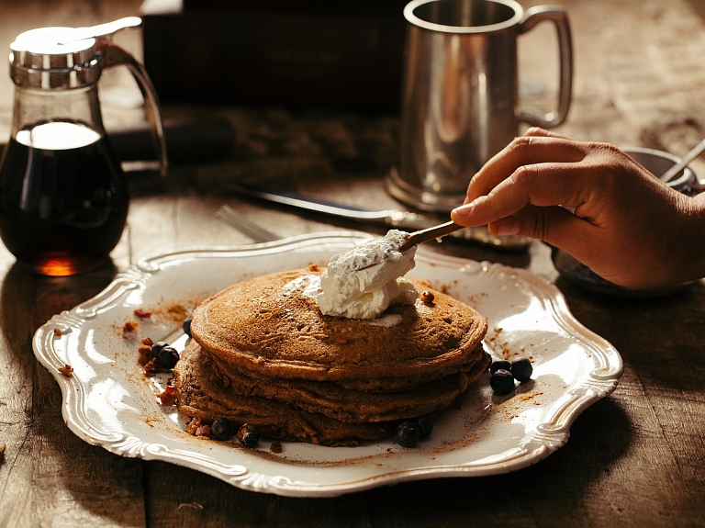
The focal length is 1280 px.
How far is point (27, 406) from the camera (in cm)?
60.1
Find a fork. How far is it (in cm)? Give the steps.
Location: (245, 225)
Endpoints: (218, 209), (276, 240)
Apparent span = √((276 − 218)² + (240 − 209)²) = 66 px
True span ≈ 3.9 cm
Depth = focal length × true span ÷ apparent span = 1280 × 3.9 ÷ 66 = 75.6 cm
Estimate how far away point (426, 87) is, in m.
0.79
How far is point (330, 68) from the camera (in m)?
0.94
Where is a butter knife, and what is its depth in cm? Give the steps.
Location: (380, 217)
Endpoints: (229, 186), (526, 244)
Apparent span = √((526 − 229)² + (244 − 186)²) = 303 px
True span ≈ 18.3 cm
Depth = focal length × true span ÷ apparent span = 1280 × 18.3 ÷ 303 = 77.3 cm
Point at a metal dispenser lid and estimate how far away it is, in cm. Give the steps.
Location: (61, 55)
Endpoints: (10, 71), (140, 21)
Apparent span = √((140 − 10)² + (71 − 21)²) = 139 px
True span ≈ 7.1 cm
Depth = focal length × true span ÷ apparent span = 1280 × 7.1 ÷ 139 = 65.4 cm
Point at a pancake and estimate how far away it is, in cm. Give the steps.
Location: (323, 361)
Endpoints: (177, 364), (488, 361)
Apparent span = √((488 − 177)² + (364 − 361)²) = 311 px
True span ≈ 14.1 cm
Depth = focal length × true span ÷ apparent span = 1280 × 14.1 ÷ 311 = 58.0 cm
